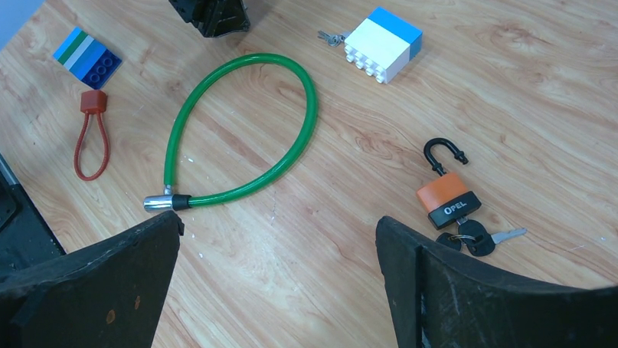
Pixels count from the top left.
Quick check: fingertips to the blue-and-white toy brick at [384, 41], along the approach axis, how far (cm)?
27.1
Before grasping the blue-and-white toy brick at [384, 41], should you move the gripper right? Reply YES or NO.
YES
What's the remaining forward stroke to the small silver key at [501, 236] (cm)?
7.5
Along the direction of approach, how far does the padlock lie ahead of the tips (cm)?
10.4
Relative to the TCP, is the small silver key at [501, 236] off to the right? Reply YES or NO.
YES
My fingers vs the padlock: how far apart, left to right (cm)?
right 15.5
